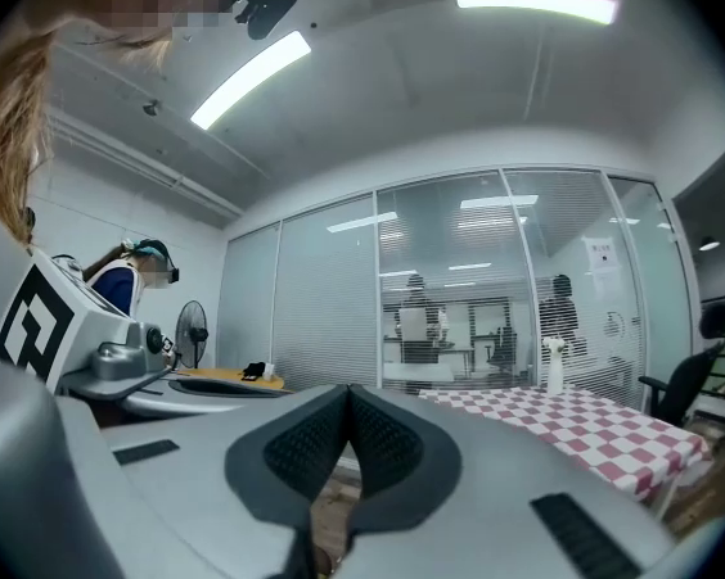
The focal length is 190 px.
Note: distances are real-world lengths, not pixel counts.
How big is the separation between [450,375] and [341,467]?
116.7 centimetres

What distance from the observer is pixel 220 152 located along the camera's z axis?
6.104 feet

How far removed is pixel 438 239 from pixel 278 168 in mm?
2346

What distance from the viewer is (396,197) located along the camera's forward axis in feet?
5.113

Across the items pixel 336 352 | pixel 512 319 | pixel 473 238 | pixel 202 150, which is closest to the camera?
pixel 512 319

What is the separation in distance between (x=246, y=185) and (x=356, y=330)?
283.7 centimetres

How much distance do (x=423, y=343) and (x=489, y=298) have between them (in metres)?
0.539

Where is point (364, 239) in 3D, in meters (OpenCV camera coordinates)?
(0.018, -0.422, 1.597)

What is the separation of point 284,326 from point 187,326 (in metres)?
1.299

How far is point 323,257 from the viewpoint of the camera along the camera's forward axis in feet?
5.641

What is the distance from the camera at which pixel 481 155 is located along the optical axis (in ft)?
4.367

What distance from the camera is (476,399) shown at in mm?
920

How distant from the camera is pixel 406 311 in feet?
4.488

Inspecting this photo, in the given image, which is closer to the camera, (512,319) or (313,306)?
(512,319)

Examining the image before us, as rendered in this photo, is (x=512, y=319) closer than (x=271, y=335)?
Yes

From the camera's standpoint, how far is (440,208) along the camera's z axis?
4.595ft

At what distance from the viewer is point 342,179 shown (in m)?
1.819

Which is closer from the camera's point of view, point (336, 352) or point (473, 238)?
point (473, 238)

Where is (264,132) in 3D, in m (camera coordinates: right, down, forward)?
(-1.268, -2.078, 1.953)

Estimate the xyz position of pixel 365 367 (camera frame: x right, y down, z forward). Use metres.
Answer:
(0.027, 0.589, 1.389)

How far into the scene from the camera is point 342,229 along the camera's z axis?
5.575 ft

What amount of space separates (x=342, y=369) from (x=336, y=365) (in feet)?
0.208

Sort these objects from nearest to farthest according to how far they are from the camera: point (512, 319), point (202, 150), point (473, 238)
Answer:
1. point (512, 319)
2. point (473, 238)
3. point (202, 150)
